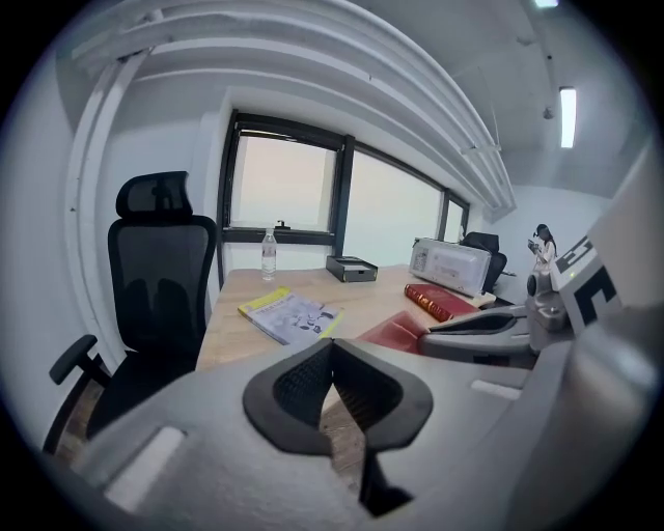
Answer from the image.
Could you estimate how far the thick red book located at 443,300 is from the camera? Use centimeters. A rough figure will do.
52 cm
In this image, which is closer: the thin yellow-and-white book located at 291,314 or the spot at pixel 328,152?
The thin yellow-and-white book located at 291,314
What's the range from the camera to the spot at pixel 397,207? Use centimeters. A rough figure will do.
160 cm
